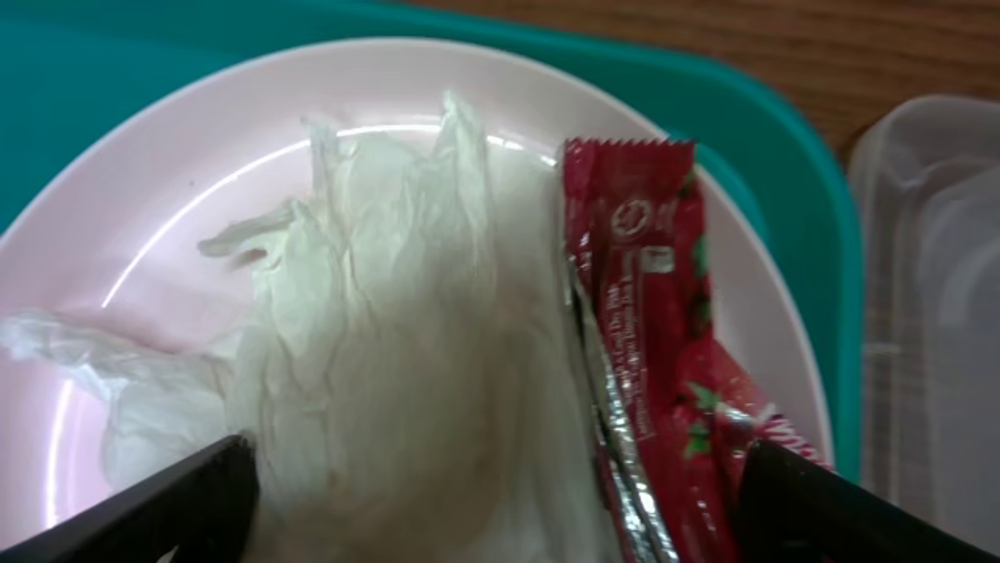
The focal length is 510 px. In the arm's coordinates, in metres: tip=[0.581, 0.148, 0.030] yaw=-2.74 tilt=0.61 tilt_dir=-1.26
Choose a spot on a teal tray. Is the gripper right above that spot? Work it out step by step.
Teal tray: at (99, 55)
Where the gripper would land: (489, 451)
Gap right in the picture ≈ -0.108 m
Gap up in the picture ≈ 0.101 m
Picture right, in the arm's axes = (cos(yaw), sin(yaw)) = (cos(-2.74), sin(-2.74)) = (-0.920, -0.391)
Picture up, in the arm's axes = (-sin(yaw), cos(yaw)) = (0.391, -0.920)
Move = gap right * picture right + gap up * picture up = -0.108 * (-0.920, -0.391) + 0.101 * (0.391, -0.920) = (0.139, -0.051) m
Target = tip + move = (0.581, 0.148) + (0.139, -0.051) = (0.720, 0.097) m
Length of the move = sqrt(0.139^2 + (-0.051)^2) = 0.148 m
Lined up (within 0.02 m)? 0.148 >= 0.02, so no
